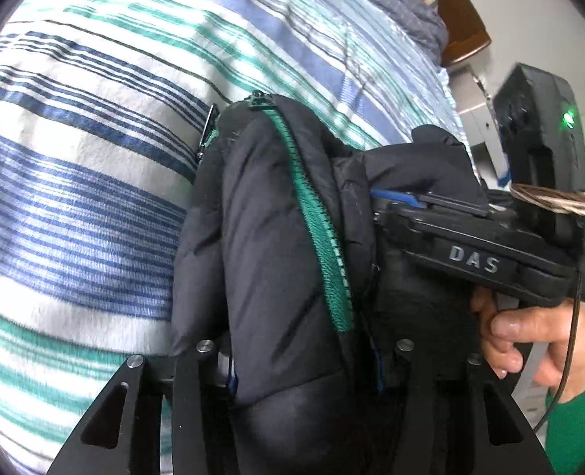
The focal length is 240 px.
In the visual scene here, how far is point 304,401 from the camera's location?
6.5 centimetres

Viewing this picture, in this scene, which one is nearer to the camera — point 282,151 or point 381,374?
point 381,374

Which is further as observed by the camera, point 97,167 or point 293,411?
point 97,167

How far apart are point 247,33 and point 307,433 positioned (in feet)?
0.91

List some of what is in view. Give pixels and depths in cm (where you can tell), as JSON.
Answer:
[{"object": "green zipper", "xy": [320, 228], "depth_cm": 9.4}, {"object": "black puffer jacket", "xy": [269, 253], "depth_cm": 8.6}, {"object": "striped bedspread", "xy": [84, 198]}]

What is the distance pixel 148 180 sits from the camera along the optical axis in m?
0.11

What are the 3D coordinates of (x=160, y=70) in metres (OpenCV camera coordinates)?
(-0.087, -0.110, 0.113)

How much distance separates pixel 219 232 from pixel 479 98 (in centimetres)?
191.8

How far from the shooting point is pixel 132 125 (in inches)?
4.05

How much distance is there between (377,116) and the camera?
28.1cm

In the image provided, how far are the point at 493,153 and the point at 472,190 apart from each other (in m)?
2.20

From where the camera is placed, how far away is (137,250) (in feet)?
0.33

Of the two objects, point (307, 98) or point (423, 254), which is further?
point (307, 98)

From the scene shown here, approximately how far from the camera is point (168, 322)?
4.01 inches

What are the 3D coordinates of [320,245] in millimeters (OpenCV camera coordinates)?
(11, 3, 92)

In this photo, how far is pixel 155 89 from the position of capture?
0.367ft

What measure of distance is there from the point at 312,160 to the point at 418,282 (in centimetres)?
8.6

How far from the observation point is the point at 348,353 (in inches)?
3.19
